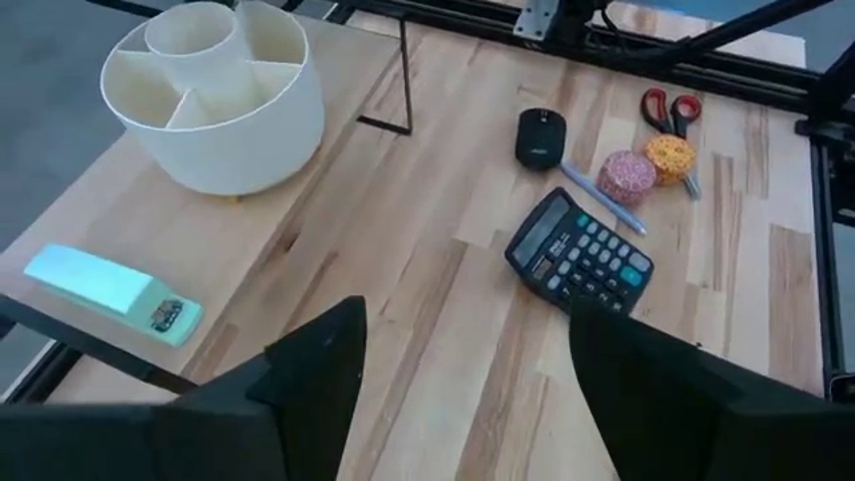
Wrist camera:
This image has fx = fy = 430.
Input: If a perception system reported the black calculator's side relative to the gripper in the camera view with left and right swapped by a bug, which side would it report, right or left?
Output: left
Input: If this image were spun half a turn, would the gripper appear left of the black calculator?
Output: no
